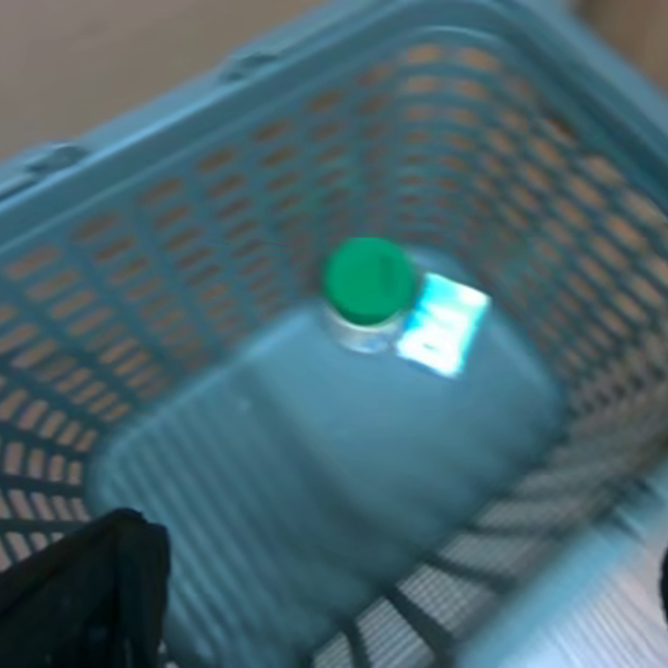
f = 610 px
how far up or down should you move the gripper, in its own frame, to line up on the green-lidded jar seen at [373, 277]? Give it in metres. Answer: down 0.090 m
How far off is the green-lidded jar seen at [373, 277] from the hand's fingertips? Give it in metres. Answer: 0.374 m
